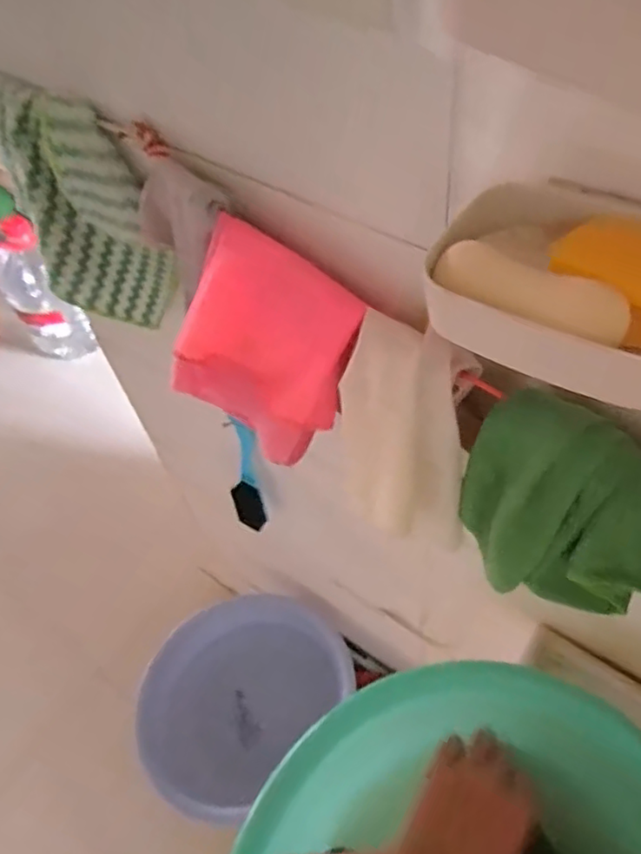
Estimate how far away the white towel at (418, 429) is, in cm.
42.1
